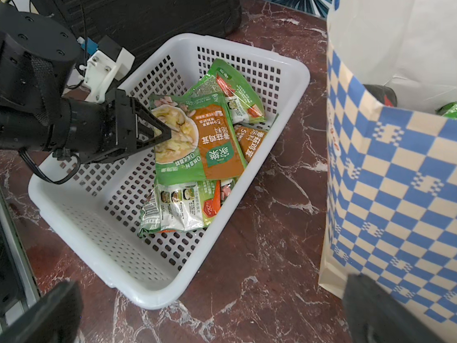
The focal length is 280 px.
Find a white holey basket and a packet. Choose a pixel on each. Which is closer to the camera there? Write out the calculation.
White holey basket: at (156, 286), depth: about 28.4 cm
Packet: at (222, 79), depth: about 49.7 cm
Depths: 28.4 < 49.7
Answer: white holey basket
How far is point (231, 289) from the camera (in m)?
0.34
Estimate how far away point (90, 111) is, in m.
0.31
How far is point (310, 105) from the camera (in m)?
0.49
